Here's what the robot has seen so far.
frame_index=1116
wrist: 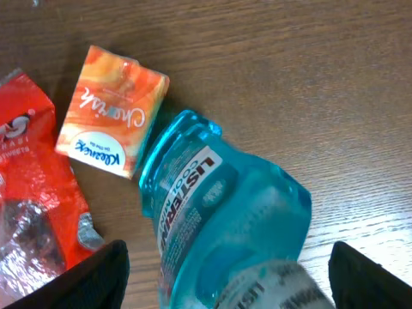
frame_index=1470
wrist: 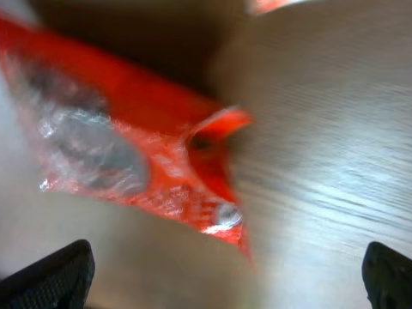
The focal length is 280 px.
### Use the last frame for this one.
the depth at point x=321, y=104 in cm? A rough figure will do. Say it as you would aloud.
Thirteen centimetres.

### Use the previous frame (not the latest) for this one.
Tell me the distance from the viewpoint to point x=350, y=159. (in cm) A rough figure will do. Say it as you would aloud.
Twenty-one centimetres.

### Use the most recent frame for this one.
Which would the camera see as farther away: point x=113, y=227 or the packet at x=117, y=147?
Point x=113, y=227.

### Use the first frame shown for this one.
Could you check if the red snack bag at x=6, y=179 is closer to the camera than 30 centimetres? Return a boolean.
True

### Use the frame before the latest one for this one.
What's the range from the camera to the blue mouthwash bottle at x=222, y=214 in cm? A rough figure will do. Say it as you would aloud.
Ten centimetres.

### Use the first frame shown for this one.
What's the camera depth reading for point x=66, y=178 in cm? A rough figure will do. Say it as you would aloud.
Twenty centimetres.

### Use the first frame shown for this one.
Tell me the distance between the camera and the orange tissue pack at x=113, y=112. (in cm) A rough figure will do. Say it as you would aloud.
Nineteen centimetres.

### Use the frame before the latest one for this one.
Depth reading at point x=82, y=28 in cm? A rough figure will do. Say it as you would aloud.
Twenty-one centimetres.

